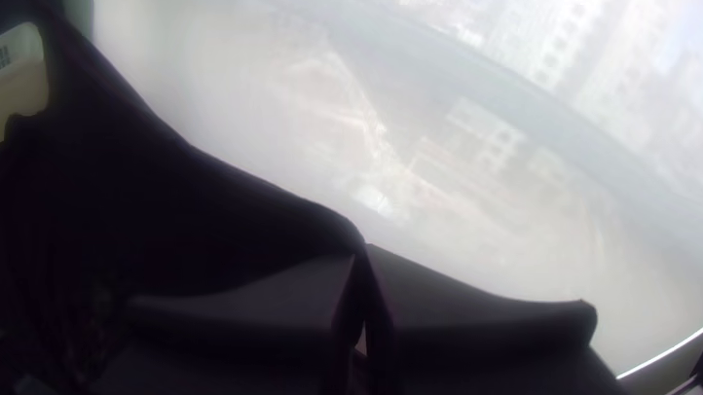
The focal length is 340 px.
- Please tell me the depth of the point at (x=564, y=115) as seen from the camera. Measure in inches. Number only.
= 15.2
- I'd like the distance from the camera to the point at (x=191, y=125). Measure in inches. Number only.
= 30.2
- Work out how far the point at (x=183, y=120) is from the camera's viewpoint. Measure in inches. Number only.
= 30.5
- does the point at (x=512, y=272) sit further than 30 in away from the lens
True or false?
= False.
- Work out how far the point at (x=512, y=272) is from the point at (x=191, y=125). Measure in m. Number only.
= 0.800
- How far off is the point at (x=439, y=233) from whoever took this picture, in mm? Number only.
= 593
